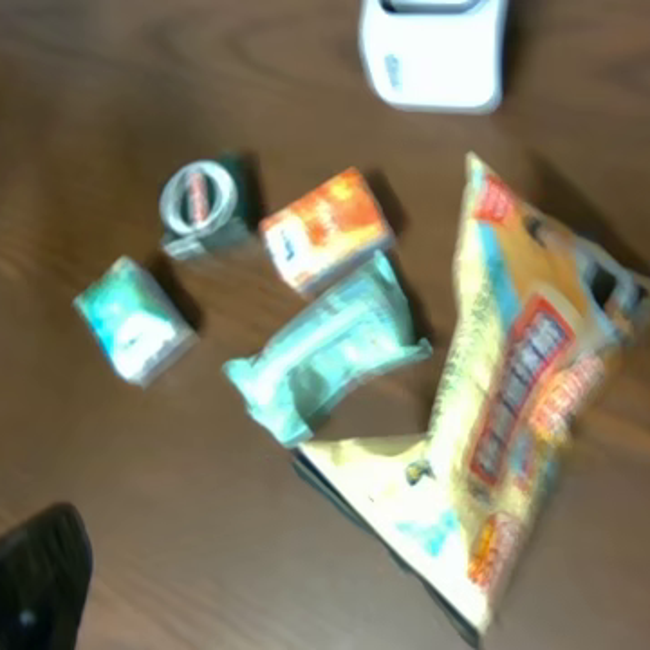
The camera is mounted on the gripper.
Distance from the claw tips to the teal packet at pixel (x=347, y=340) is estimated at 0.243 m.
